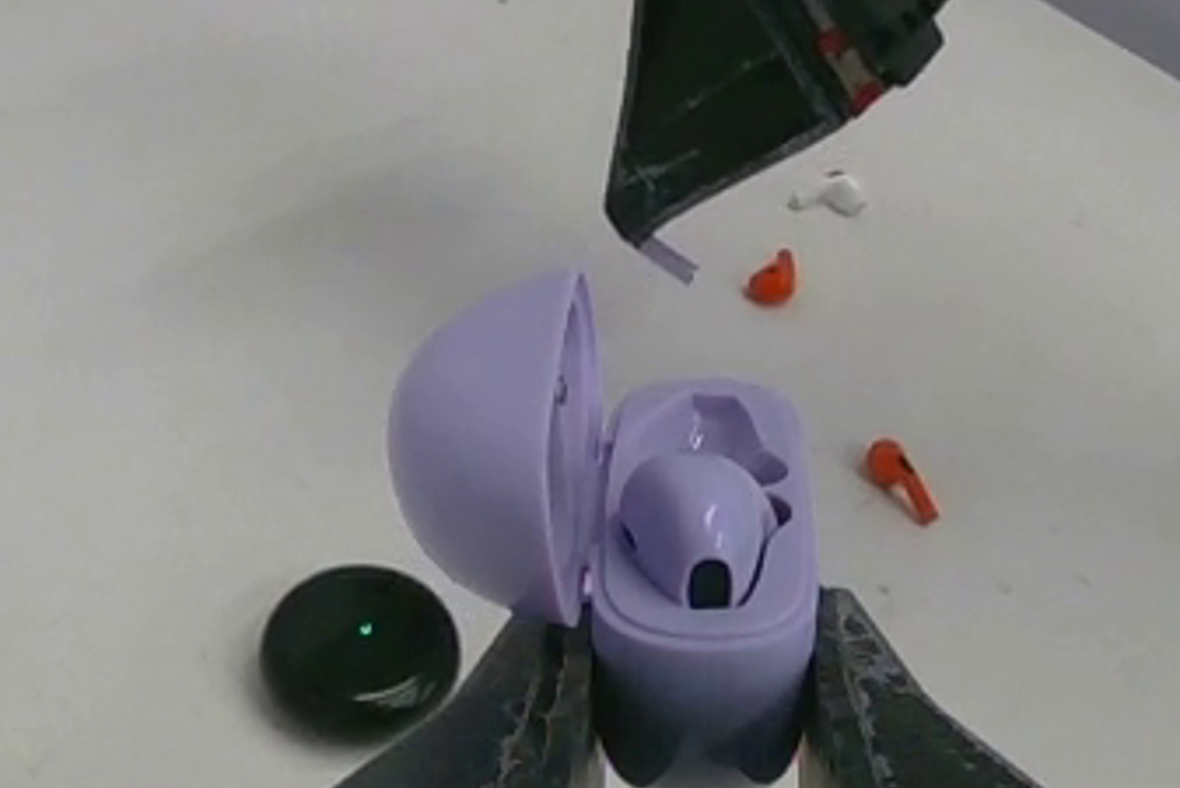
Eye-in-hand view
In reality, the black disc is 4.8 centimetres wide.
The photo places the black disc at a depth of 33.4 centimetres.
From the viewpoint of this photo, the lavender charging case is 12.0 centimetres away.
